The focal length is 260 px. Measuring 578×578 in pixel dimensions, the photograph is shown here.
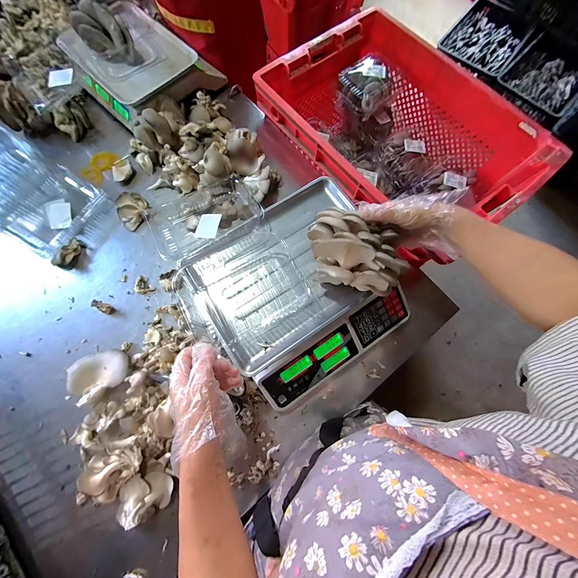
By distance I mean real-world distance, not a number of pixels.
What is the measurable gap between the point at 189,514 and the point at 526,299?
0.476 meters

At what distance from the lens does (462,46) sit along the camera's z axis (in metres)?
1.560

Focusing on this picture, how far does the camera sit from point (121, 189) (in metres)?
0.629

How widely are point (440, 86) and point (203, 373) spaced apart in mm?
887

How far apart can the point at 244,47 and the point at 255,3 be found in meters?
0.092

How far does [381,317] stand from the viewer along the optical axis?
50.7 cm

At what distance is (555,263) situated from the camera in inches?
12.07

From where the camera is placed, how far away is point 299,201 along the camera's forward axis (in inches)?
20.06

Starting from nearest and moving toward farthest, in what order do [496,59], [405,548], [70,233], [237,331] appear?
1. [405,548]
2. [237,331]
3. [70,233]
4. [496,59]

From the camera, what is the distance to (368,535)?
182mm

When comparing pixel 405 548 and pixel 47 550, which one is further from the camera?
pixel 47 550

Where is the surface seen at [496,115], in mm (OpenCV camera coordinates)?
(499, -417, 627)

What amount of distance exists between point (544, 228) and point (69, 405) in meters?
2.154

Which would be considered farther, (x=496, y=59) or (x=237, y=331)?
(x=496, y=59)

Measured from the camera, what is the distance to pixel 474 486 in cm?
18.6

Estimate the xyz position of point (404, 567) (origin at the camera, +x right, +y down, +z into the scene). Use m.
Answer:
(0.072, 0.173, 0.162)

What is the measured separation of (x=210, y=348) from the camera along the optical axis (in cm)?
35.2

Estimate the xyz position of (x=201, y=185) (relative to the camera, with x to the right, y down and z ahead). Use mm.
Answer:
(-198, -235, 590)

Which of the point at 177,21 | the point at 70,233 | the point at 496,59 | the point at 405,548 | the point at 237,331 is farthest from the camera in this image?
the point at 496,59

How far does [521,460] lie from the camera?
0.169 m

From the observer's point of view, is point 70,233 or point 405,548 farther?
point 70,233

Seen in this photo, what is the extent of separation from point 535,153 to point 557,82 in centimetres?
157.2

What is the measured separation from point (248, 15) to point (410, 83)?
46.8 centimetres
